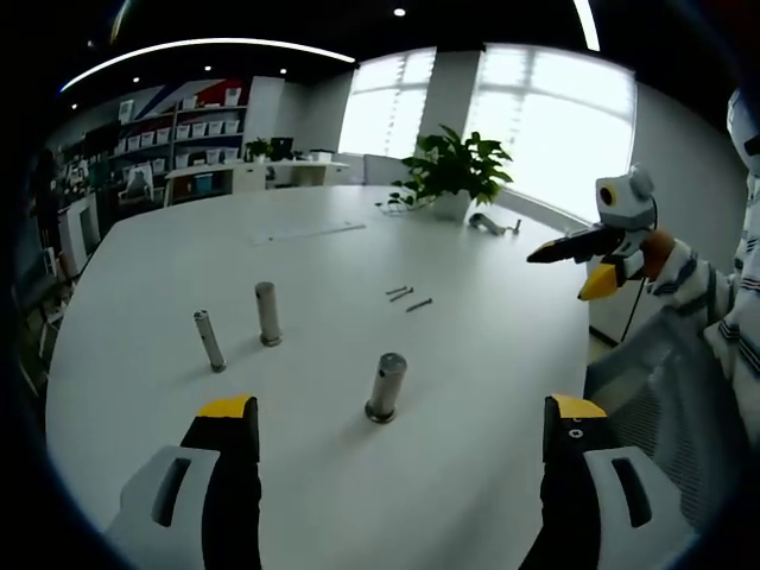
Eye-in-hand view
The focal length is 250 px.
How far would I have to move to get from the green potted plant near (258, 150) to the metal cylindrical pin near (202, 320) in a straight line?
3.370 m
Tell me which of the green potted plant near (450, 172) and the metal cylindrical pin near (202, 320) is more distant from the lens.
The green potted plant
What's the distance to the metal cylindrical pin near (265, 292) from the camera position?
0.208 m
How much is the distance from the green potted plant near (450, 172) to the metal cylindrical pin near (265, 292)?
0.812 m
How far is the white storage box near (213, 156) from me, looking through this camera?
3.322 m
